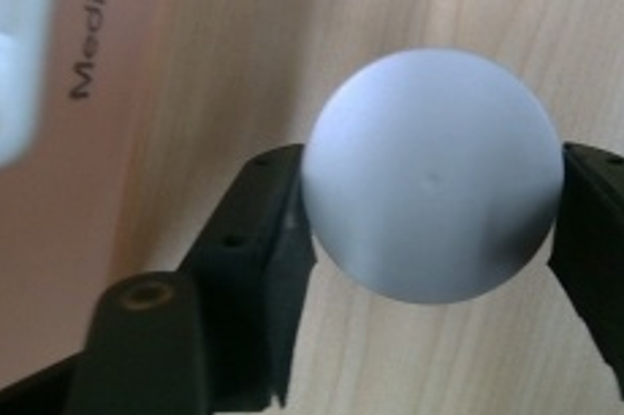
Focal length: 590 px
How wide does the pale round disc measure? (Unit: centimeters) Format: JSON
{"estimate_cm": 4.0}

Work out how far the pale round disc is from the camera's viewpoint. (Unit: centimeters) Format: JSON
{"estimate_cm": 9.0}

